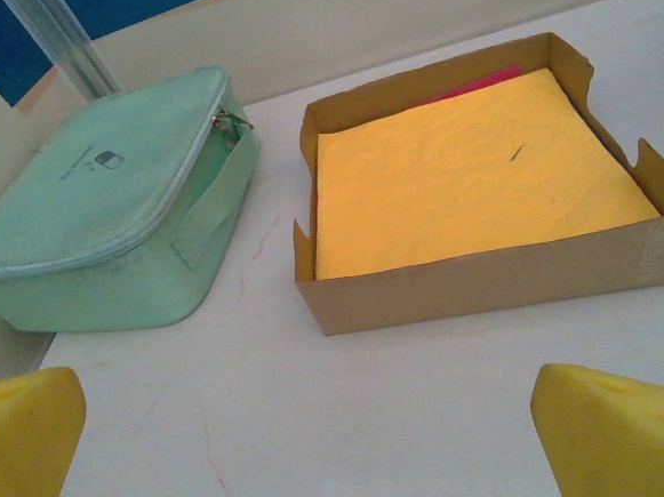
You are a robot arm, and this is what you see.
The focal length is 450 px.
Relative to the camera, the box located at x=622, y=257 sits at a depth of 23.0 cm.
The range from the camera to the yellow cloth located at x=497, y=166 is 32.0 cm.
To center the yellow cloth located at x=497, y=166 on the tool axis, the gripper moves 13.9 cm right and 3.1 cm down.
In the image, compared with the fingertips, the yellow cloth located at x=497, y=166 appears higher.
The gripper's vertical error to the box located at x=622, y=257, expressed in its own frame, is 4.4 cm down.
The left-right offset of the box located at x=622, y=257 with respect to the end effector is 16.5 cm right.
